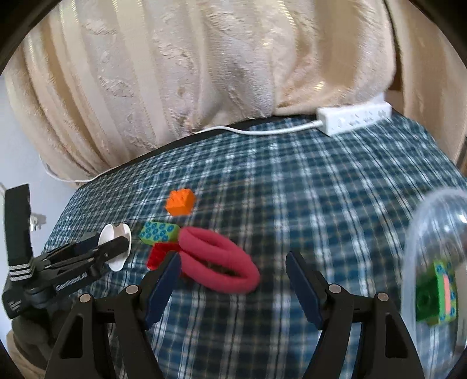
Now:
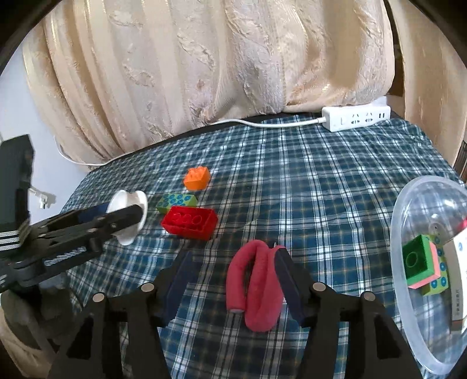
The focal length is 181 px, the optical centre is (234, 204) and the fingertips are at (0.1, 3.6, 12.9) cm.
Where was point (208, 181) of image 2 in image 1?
[193, 205]
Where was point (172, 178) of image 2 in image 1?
[155, 200]
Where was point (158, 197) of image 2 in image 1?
[142, 223]
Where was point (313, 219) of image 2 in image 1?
[313, 252]
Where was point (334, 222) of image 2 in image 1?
[338, 253]
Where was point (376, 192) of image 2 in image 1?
[384, 212]
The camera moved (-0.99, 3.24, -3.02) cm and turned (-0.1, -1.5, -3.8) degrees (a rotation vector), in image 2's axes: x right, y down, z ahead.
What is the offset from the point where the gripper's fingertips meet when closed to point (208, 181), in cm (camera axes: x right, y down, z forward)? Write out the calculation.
Match in image 1: (193, 205)
Lens distortion: small
With the camera's turn undone = (193, 205) rotated by (0.1, 1.5, 3.8) degrees = (198, 202)
Shift in y = 202 - 181 = 21 px
Pixels from centre = 202 - 204 = -2 px
Depth = (focal length · move down - pixels from centre · move ahead) / shift = (181 · 3.24 - (-2) · (-3.02)) / 21 = (586.44 - 6.04) / 21 = 580.4 / 21 = 27.6 cm
Right of the camera = (x - centre x) · depth / focal length = (208 - 234) · 27.6 / 181 = -4.0 cm
Down from the camera = (y - centre y) · depth / focal length = (181 - 204) · 27.6 / 181 = -3.5 cm
Offset = (right, down, depth) - fingertips = (-4.0, -3.5, 27.6) - (0.1, 3.6, 12.9) = (-4.1, -7.1, 14.7) cm
Is that point where the fingertips would close? no
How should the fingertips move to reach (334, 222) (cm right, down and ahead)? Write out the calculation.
Match in image 1: (338, 253)
Lens distortion: too large to triangulate
Depth by eye ≈ 16.6 cm
Right of the camera ≈ 10.4 cm
Down from the camera ≈ 1.8 cm
Offset = (right, down, depth) - fingertips = (10.4, 1.8, 16.6) - (0.1, 3.6, 12.9) = (10.3, -1.8, 3.7) cm
Is that point where the fingertips would close? no
